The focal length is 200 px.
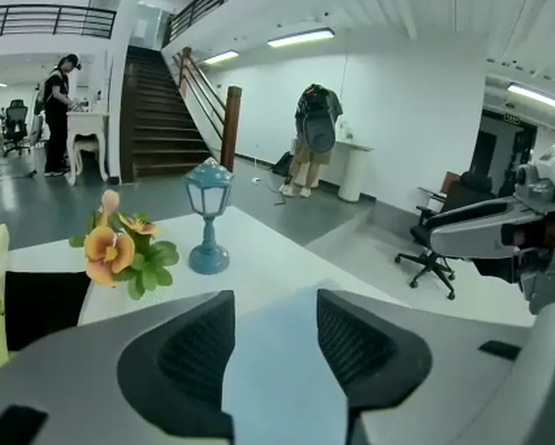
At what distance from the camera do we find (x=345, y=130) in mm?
2668

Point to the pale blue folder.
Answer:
(278, 406)

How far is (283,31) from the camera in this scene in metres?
2.397

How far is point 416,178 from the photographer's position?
221.7 cm

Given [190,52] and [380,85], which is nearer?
[380,85]

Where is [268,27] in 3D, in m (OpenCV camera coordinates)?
(-0.141, -3.251, 2.345)

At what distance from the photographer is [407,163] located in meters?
2.241

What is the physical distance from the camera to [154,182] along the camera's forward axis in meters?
1.988

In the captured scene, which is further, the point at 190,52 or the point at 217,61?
the point at 217,61

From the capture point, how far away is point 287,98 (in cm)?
313.1

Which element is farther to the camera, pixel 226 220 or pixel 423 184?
pixel 423 184

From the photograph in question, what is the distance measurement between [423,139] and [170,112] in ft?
12.837

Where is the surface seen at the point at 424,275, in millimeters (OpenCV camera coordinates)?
(1500, 581, 1752)

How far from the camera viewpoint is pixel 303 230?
5.390 ft

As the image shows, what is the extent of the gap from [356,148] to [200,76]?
294.4 cm

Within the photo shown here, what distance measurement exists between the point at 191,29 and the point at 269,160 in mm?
3298

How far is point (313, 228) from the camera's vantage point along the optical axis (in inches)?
67.42

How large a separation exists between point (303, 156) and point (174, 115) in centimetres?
243.1
